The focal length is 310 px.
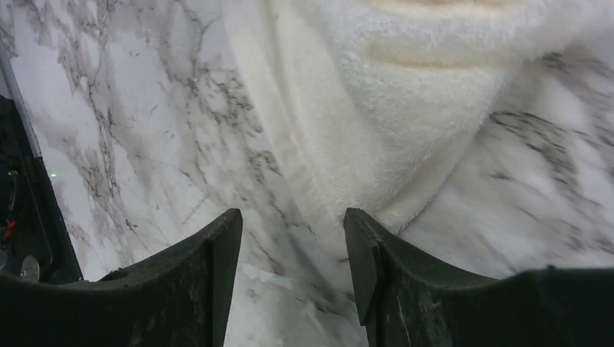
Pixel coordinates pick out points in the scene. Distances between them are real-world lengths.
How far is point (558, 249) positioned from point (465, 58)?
0.270 ft

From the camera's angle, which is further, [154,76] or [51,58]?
[51,58]

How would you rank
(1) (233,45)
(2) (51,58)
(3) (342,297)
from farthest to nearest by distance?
(2) (51,58)
(1) (233,45)
(3) (342,297)

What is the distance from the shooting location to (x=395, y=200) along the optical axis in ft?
0.474

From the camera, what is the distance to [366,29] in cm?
13.9

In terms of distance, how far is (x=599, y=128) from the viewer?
11.4 centimetres

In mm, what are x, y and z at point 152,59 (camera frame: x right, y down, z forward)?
(-115, -85, 229)

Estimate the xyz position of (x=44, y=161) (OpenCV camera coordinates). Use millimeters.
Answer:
(-252, -13, 295)

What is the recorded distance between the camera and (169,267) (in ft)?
0.259

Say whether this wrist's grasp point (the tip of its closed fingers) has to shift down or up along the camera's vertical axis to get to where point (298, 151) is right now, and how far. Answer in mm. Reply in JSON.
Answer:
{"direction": "up", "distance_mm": 31}

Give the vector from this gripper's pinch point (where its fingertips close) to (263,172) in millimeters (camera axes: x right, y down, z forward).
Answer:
(-20, -20, 31)

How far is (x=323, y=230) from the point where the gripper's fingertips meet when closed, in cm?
2.1

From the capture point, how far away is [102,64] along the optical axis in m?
0.258

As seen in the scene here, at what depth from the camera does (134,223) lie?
230 millimetres

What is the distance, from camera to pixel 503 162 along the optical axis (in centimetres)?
12.7

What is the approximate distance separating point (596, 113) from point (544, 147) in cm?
2.0

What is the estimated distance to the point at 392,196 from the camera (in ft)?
0.472

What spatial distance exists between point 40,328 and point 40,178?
33.7 cm

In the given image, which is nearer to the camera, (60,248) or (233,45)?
(233,45)

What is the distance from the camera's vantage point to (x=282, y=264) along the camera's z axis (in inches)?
6.77

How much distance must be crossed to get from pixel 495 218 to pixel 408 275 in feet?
0.260

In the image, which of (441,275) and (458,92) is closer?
(441,275)

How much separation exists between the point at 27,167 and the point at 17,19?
0.545ft

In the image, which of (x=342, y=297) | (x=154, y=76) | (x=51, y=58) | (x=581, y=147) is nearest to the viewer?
(x=581, y=147)

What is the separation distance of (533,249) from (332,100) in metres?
0.108

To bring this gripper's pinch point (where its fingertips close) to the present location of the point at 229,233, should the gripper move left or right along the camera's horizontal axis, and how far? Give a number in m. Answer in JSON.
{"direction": "left", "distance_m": 0.025}

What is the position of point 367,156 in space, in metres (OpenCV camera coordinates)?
(0.027, -0.009, 0.146)
